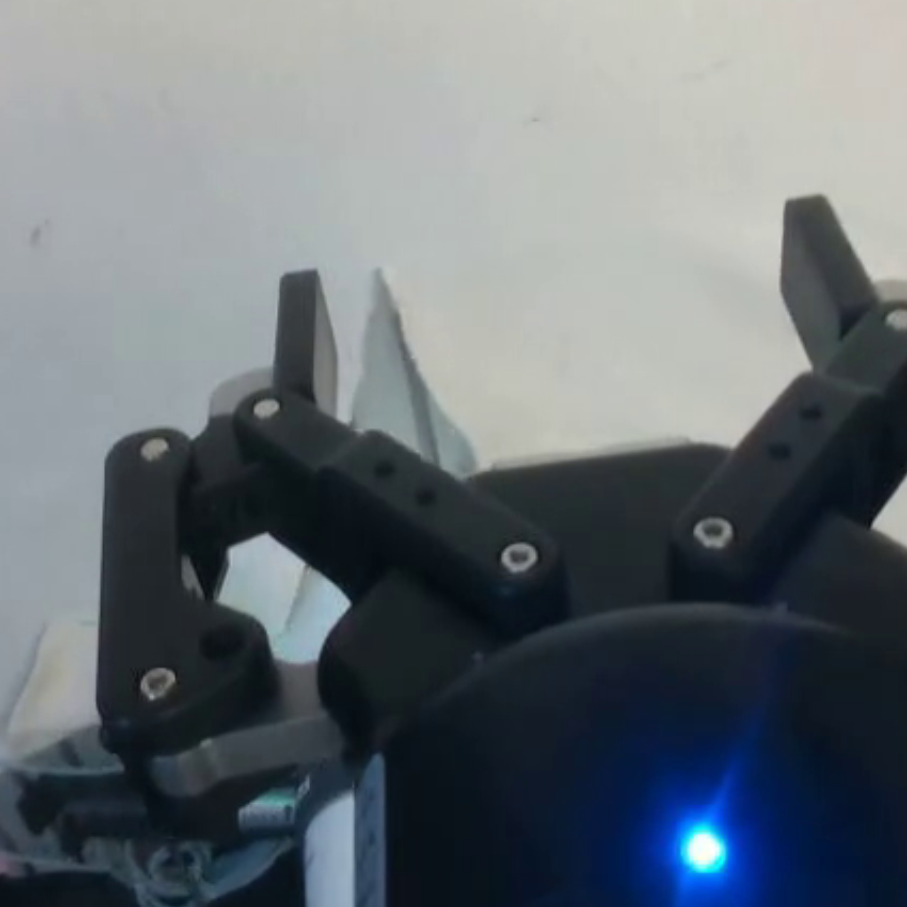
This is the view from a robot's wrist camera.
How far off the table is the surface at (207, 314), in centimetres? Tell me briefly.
Its height is 0.0 cm.
